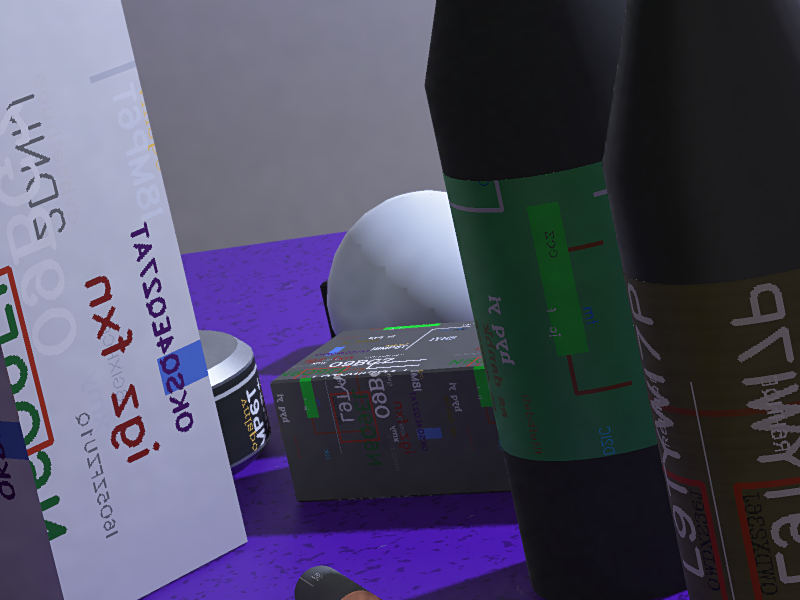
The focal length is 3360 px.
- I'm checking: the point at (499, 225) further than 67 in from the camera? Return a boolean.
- false
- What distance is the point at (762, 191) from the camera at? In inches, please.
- It's about 27.3 in away.
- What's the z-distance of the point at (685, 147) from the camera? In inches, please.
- Close to 27.4 in.
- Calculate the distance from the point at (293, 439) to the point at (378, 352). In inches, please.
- Best guess: 1.4 in.
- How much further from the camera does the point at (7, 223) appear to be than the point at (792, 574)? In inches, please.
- Estimated 7.8 in.
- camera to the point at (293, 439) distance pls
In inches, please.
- The depth is 39.5 in.
